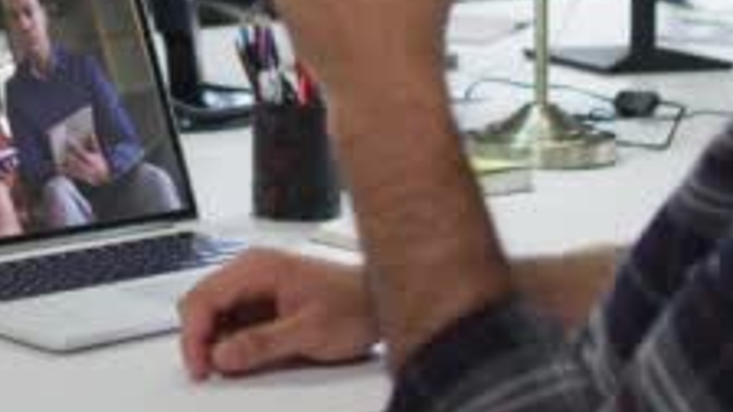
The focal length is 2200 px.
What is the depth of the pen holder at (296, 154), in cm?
187.4
